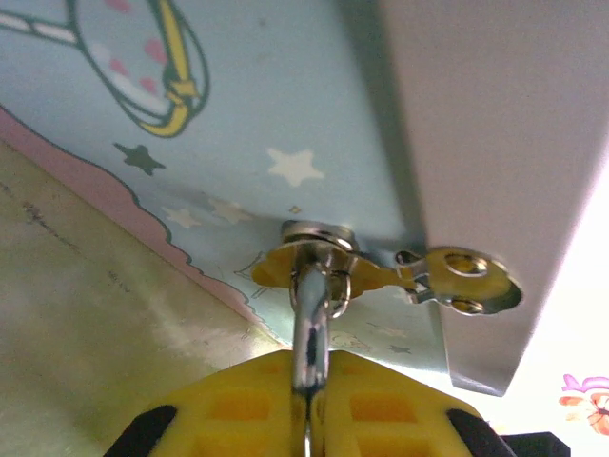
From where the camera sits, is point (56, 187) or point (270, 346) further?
point (270, 346)

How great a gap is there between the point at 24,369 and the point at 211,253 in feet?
0.118

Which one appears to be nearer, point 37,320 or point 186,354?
point 37,320

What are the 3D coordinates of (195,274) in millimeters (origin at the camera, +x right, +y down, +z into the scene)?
(-27, 11, 92)

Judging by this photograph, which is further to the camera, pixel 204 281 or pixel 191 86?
pixel 204 281

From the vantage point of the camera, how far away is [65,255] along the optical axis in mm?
65

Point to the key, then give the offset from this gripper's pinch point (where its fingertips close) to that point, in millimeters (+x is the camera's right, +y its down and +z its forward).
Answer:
[310,328], offset (0, -14, -38)

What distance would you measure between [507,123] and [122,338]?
0.078m

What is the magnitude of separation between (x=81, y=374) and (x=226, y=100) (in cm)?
6.1

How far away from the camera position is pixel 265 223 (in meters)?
0.060

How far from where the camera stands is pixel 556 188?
0.037 meters

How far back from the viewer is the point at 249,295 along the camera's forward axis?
95mm

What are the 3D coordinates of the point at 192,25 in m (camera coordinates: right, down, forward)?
(-0.010, -0.018, 0.033)

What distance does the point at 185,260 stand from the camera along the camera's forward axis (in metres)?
0.084

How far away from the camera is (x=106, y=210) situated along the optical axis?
70 mm

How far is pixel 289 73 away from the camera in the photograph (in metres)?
0.035

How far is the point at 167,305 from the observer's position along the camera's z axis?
0.289 feet
